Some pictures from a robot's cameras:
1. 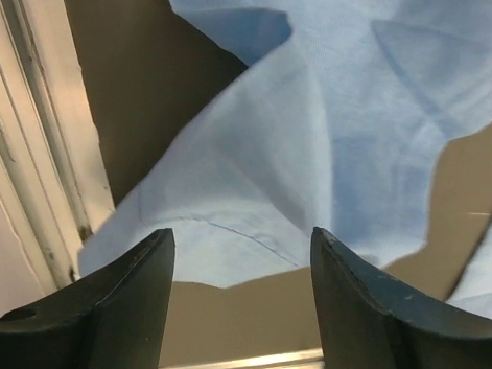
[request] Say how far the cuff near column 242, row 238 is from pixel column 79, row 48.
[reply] 117 millimeters
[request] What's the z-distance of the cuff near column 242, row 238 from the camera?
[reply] 212 millimeters
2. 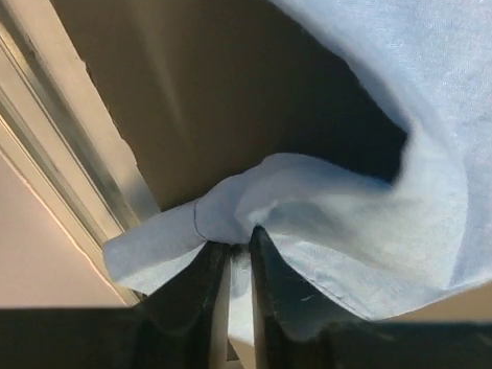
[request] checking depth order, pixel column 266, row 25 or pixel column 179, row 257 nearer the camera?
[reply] pixel column 266, row 25
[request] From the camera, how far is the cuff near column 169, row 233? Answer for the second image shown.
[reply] 140 millimeters
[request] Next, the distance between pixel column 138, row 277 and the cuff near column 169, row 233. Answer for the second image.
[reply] 23 millimeters
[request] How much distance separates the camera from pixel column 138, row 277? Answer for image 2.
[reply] 149 millimeters
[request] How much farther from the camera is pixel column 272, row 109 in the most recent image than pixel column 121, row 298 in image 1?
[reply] 30 millimeters
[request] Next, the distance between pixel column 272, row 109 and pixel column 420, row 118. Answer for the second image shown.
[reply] 40 millimeters
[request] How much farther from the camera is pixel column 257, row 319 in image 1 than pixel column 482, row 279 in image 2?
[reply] 136 millimeters
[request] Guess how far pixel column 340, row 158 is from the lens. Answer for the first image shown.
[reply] 204 millimeters
